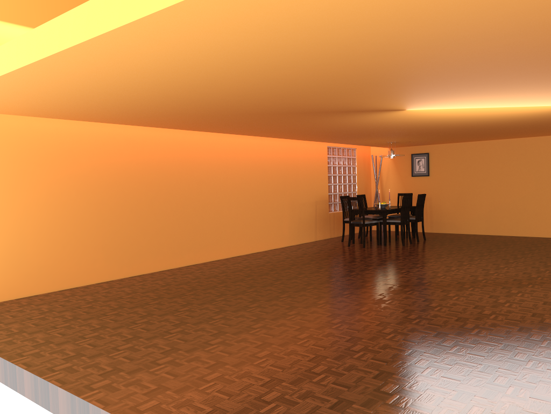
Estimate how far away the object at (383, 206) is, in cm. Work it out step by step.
Opposite edges: (373, 207), (391, 206)
True span ≈ 30.6 cm
Span in pixels = √((391 − 373)² + (207 − 206)²) = 18 px
Focal length ≈ 480 px
Distance from the camera = focal length × true span / span in pixels = 480 × 30.6 / 18 = 816.0 cm
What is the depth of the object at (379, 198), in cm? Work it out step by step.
Opposite edges: (379, 189), (380, 209)
True span ≈ 32.5 cm
Span in pixels = √((380 − 379)² + (209 − 189)²) = 20 px
Distance from the camera = focal length × true span / span in pixels = 480 × 32.5 / 20 = 780.0 cm
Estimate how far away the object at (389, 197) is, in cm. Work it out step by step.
Opposite edges: (389, 189), (389, 206)
True span ≈ 29.6 cm
Span in pixels = 206 − 189 = 17 px
Distance from the camera = focal length × true span / span in pixels = 480 × 29.6 / 17 = 835.8 cm
